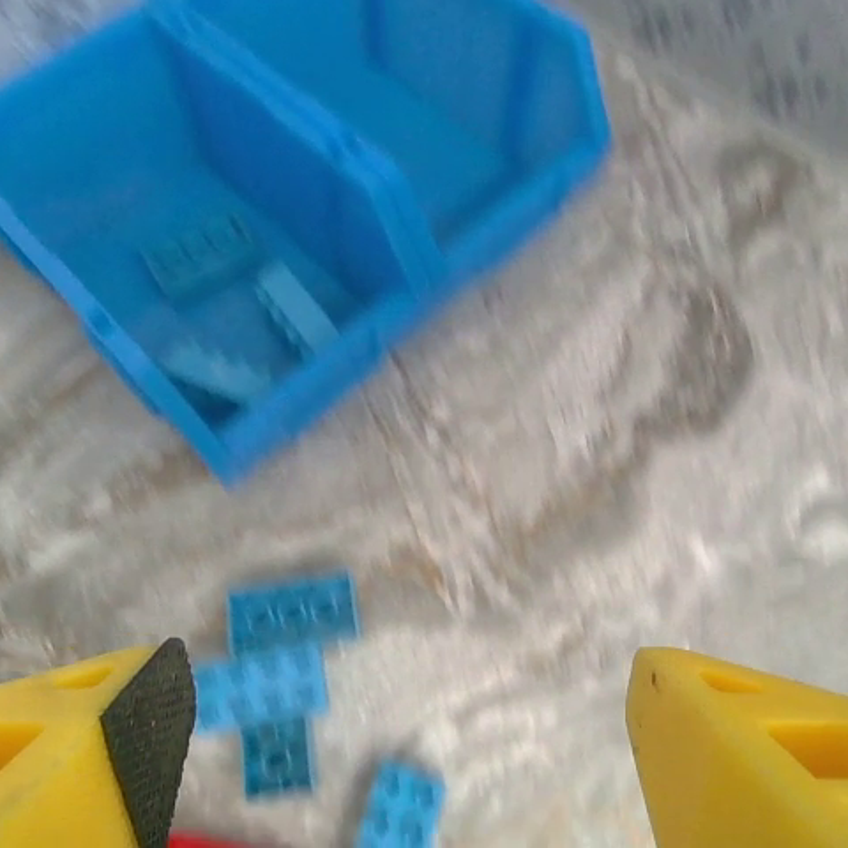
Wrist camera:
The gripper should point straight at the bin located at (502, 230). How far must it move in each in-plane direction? 5.7 cm to the right / 0.1 cm up
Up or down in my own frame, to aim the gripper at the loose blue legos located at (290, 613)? down
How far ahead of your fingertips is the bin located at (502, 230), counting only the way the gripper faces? 33.8 cm
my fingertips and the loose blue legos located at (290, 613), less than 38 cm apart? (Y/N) Y
